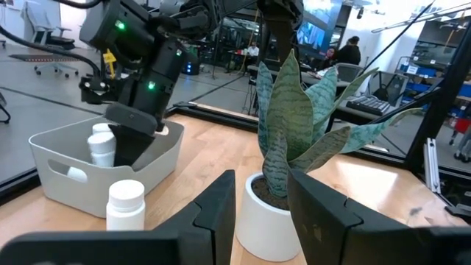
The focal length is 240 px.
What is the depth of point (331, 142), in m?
0.230
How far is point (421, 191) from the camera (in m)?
0.565
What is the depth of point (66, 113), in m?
2.614
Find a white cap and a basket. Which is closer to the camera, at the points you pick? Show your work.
White cap: pixel (126, 190), depth ~ 25.5 cm
Basket: pixel (89, 192), depth ~ 28.1 cm
Compare the depths: 25.5 < 28.1
Closer to the camera: white cap
